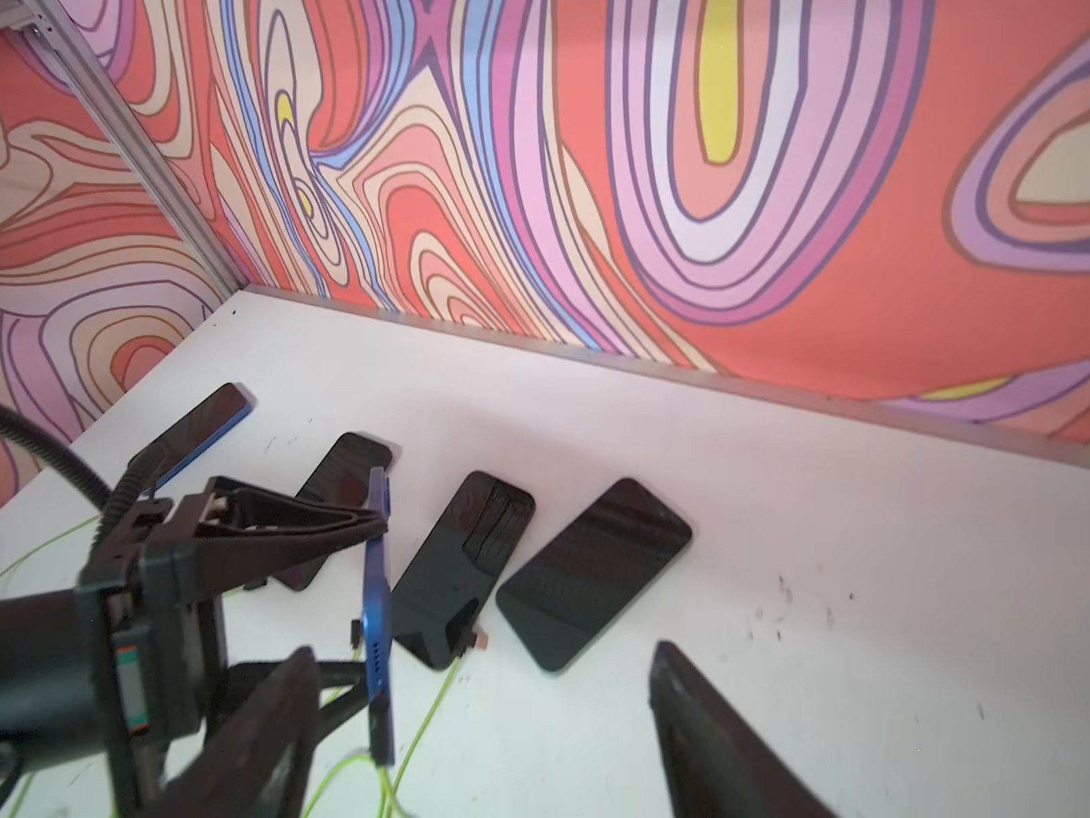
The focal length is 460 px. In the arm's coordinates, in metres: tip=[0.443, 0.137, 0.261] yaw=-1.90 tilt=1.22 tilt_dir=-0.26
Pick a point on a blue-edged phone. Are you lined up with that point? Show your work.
Blue-edged phone: at (379, 641)
Going straight down, the gripper lands at: (570, 799)
Gap right in the picture ~ -0.051 m
Gap up in the picture ~ 0.025 m
Picture right, in the arm's axes = (cos(yaw), sin(yaw)) = (cos(-1.90), sin(-1.90)) = (-0.323, -0.946)
Picture up, in the arm's axes = (-sin(yaw), cos(yaw)) = (0.946, -0.323)
Move = gap right * picture right + gap up * picture up = -0.051 * (-0.323, -0.946) + 0.025 * (0.946, -0.323) = (0.040, 0.040) m
Goal = tip + move = (0.443, 0.137) + (0.040, 0.040) = (0.483, 0.177) m
Distance to move = sqrt(0.040**2 + 0.040**2) = 0.057 m
Lined up (within 0.02 m)? 0.057 >= 0.02, so no
